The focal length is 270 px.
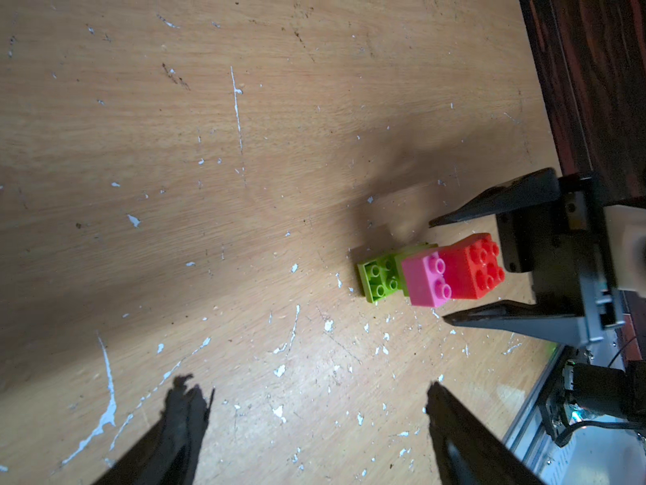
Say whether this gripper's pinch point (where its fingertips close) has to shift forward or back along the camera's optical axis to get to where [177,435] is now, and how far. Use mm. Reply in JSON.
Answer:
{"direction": "back", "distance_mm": 22}

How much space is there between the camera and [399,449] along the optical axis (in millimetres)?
246

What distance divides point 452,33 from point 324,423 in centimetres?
48.5

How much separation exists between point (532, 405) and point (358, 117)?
426mm

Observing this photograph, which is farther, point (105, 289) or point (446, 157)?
point (446, 157)

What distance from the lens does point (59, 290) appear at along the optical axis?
133 millimetres

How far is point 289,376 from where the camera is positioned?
19.7cm

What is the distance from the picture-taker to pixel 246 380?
0.18 metres

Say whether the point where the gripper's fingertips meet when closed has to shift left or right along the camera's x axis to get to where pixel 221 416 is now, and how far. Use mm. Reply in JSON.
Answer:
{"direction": "left", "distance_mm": 61}

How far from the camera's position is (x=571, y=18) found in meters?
0.56

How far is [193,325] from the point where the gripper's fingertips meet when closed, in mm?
105

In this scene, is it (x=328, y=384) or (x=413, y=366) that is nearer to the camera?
(x=328, y=384)

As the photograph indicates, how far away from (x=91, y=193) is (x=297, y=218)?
13.0 cm

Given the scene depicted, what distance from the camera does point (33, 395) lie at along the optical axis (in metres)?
0.12

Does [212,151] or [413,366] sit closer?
[212,151]

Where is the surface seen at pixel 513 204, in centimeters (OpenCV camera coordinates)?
(13.3, -2.5, 19.8)

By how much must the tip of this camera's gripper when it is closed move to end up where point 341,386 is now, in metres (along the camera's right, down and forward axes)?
(0.018, 0.058, 0.126)

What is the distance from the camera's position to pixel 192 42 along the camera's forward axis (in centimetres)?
18.7

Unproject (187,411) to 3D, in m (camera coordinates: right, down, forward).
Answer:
(-0.041, 0.047, 0.079)

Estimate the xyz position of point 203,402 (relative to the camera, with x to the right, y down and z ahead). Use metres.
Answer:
(-0.042, 0.053, 0.094)

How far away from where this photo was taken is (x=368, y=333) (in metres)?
0.24

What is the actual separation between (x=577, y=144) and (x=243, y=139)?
714 mm

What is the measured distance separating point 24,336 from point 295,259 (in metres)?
0.15

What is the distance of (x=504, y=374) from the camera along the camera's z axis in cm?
36.0

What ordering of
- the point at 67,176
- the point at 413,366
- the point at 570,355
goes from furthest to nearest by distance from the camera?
the point at 570,355 > the point at 413,366 > the point at 67,176

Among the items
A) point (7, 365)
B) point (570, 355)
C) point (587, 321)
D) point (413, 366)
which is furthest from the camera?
point (570, 355)
